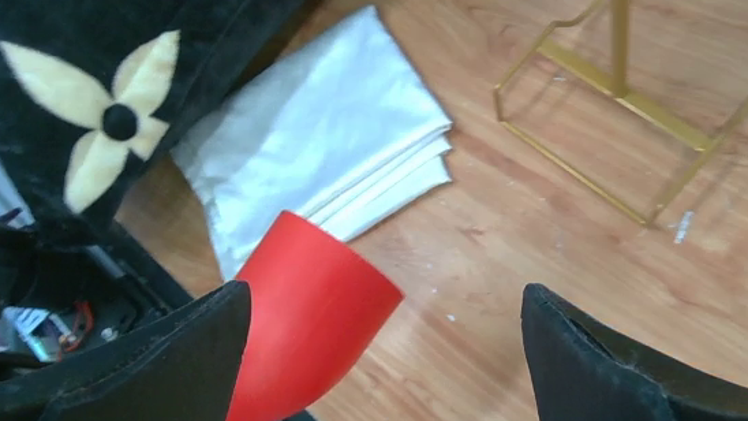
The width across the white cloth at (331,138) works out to twenty-four centimetres.
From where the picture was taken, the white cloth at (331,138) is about forty-nine centimetres away.
